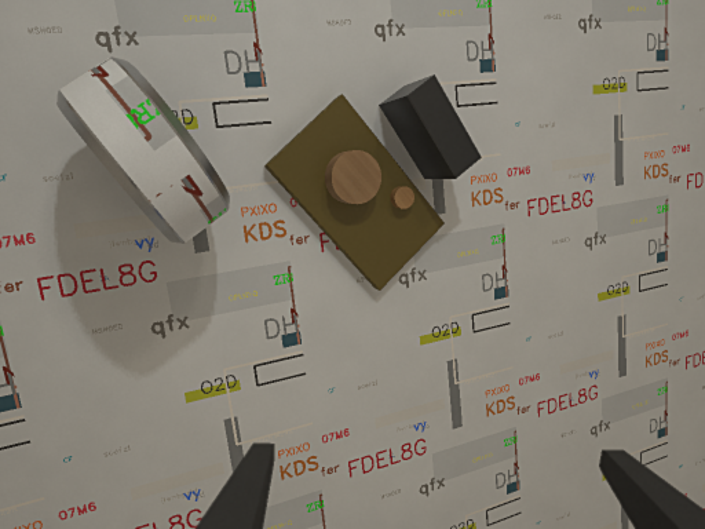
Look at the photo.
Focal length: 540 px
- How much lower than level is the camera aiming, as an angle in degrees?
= 68
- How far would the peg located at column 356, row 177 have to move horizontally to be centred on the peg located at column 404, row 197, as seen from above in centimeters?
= 3.6
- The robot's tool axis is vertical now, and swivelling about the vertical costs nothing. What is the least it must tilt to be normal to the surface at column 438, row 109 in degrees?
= 0
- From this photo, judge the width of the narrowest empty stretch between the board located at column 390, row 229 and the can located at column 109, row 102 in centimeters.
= 3.5
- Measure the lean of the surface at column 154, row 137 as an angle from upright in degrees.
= 87
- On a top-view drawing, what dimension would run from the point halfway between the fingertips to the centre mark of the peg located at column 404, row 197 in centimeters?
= 10.7
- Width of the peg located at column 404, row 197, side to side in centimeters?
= 1.4
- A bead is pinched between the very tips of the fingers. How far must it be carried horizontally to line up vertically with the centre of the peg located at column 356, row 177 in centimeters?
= 8.4
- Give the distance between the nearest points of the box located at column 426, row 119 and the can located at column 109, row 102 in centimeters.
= 11.4
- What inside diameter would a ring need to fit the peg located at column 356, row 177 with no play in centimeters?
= 3.1
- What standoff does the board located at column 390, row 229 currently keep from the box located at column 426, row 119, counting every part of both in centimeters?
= 1.1
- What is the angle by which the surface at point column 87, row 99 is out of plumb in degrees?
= 46
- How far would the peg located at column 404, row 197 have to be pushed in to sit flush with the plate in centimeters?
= 0.7
